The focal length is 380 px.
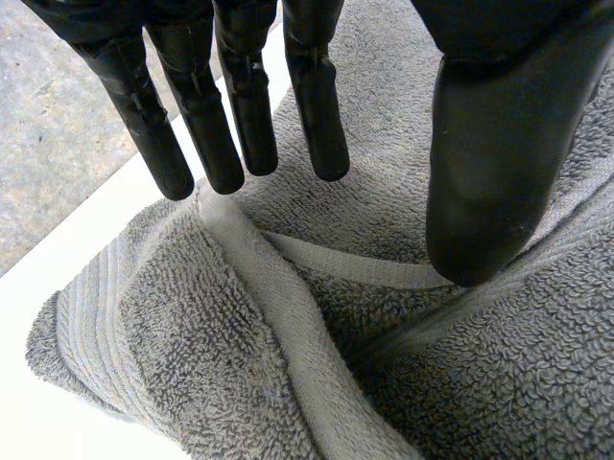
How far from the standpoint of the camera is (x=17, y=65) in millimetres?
502

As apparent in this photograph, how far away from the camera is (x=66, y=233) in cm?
52.0

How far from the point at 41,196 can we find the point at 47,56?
0.197 m

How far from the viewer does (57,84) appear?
1.744 feet

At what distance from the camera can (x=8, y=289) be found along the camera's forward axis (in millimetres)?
466

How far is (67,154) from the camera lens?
1.816 feet

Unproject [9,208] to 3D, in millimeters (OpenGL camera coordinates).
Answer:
(-417, 35, -520)

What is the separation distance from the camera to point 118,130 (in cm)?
59.0

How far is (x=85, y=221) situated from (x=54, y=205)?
7.9cm

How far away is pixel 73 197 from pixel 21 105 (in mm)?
138

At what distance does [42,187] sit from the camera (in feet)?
1.774

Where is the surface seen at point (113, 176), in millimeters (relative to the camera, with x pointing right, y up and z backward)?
(-303, 88, -585)

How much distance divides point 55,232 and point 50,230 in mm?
20

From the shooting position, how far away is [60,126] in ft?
1.781

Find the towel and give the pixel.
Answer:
(240,383)
